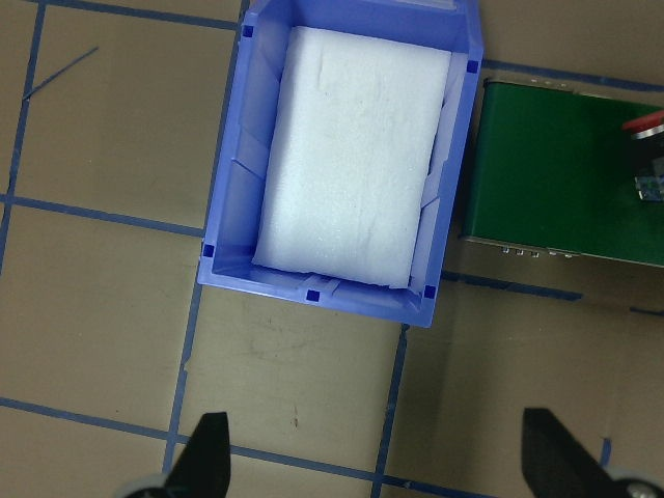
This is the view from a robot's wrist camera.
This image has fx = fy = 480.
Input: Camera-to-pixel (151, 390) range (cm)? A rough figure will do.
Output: 55
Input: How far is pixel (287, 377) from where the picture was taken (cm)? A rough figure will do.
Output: 55
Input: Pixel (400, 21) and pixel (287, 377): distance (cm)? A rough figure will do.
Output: 40
